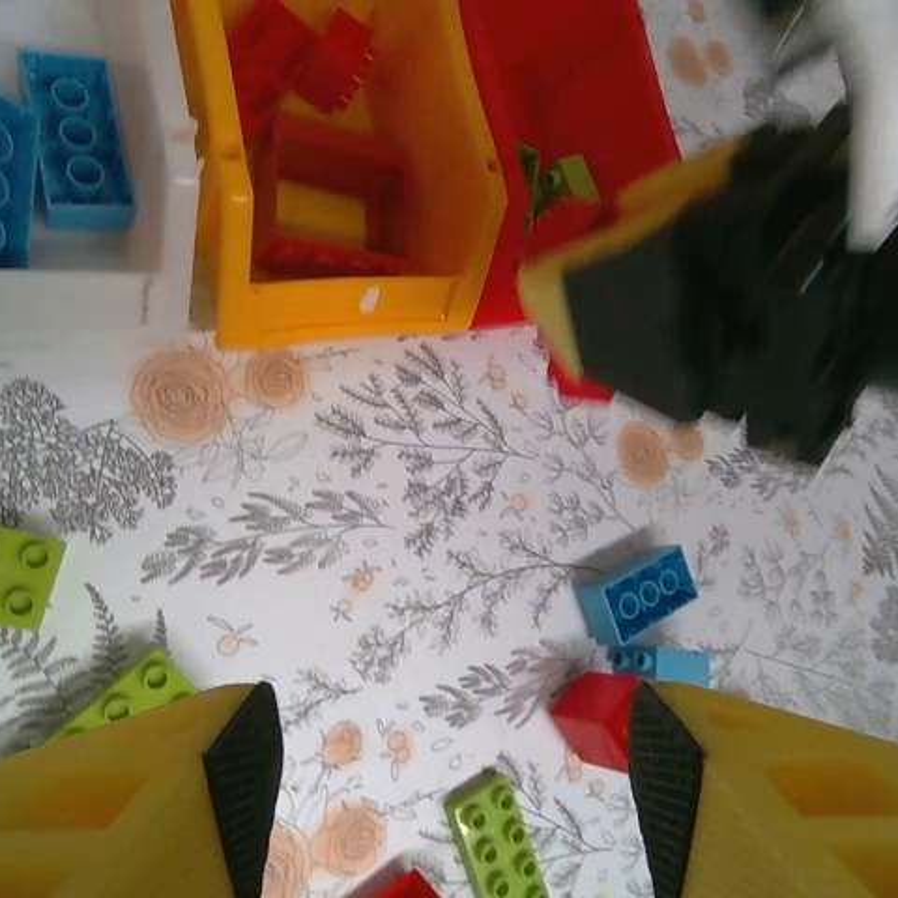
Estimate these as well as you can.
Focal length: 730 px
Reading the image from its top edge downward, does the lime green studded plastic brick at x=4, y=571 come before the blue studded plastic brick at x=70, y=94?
No
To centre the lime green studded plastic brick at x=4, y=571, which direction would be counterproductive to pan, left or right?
Right
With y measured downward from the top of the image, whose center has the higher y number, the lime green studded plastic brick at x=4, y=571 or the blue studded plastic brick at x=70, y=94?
The lime green studded plastic brick
